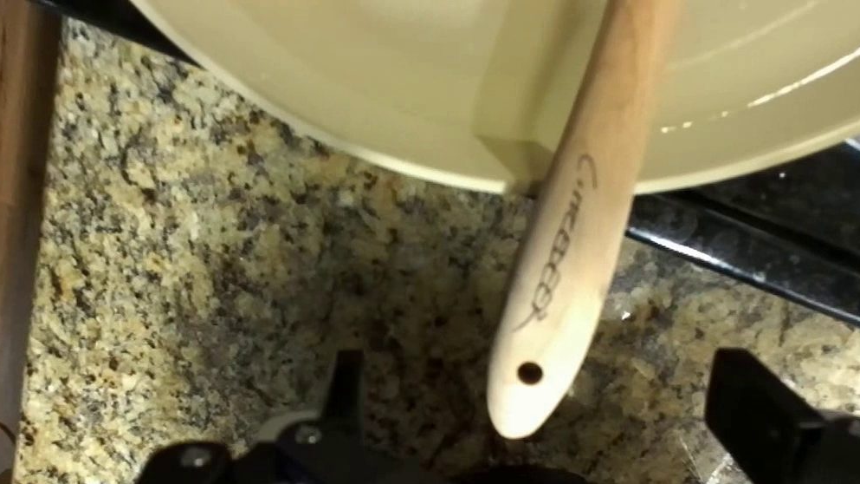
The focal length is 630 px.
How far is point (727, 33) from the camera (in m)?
0.174
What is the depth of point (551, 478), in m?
0.309
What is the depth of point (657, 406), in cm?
30.5
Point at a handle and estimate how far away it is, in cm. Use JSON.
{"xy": [567, 261], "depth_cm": 14.0}
